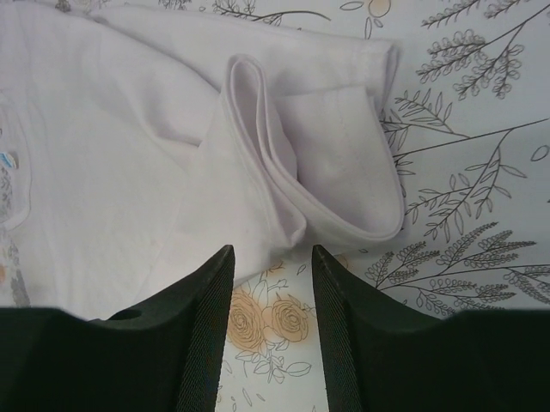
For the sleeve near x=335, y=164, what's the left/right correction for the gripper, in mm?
right 29
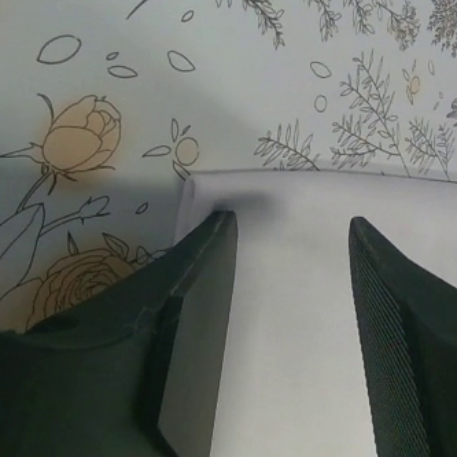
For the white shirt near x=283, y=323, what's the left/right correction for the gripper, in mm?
left 2
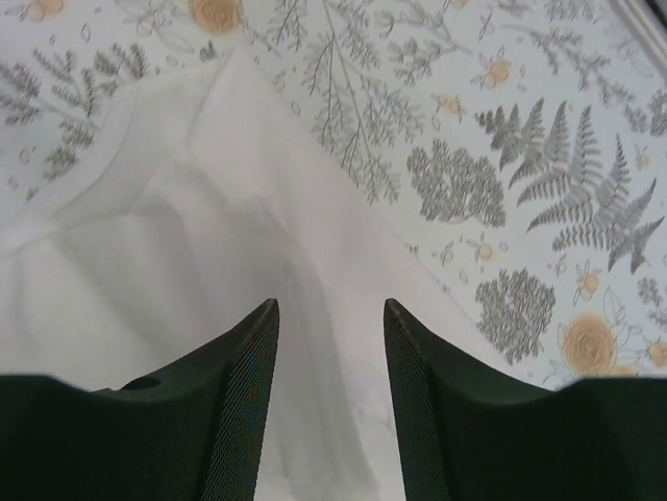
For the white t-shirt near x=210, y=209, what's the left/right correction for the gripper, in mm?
left 69
